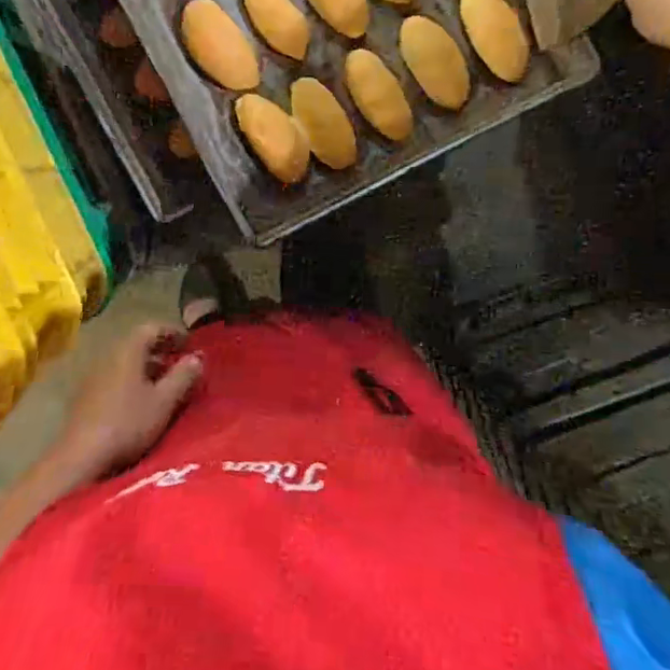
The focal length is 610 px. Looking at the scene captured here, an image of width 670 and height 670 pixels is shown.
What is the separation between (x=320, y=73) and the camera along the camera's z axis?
1.823 ft

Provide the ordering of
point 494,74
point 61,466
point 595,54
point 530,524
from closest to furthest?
point 530,524 → point 61,466 → point 595,54 → point 494,74

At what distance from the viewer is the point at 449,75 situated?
571 millimetres

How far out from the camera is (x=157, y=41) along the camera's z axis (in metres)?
0.523

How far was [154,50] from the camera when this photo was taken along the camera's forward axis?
0.524 meters

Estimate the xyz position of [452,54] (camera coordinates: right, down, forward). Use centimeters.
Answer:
(11.5, -27.6, 56.6)

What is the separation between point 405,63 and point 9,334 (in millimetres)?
424

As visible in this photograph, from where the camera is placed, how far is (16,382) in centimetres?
39.3

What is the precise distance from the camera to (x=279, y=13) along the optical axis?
532 mm

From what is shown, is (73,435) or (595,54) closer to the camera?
(73,435)

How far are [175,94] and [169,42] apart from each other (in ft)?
0.158

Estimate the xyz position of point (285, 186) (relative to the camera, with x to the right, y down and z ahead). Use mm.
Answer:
(-49, -148, 582)

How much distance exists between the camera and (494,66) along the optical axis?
0.567m

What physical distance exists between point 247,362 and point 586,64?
0.396 meters

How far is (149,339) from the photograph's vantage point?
1.553 feet

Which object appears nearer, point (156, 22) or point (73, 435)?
point (73, 435)

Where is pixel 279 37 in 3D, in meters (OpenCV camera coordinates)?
(-0.053, -0.284, 0.538)

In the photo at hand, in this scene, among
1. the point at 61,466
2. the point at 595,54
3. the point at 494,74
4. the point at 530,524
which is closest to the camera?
the point at 530,524

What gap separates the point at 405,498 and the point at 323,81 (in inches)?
17.01

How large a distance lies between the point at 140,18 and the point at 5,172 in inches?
7.48

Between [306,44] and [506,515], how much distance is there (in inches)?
18.13

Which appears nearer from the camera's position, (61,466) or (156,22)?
(61,466)

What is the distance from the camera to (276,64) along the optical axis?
0.546 metres
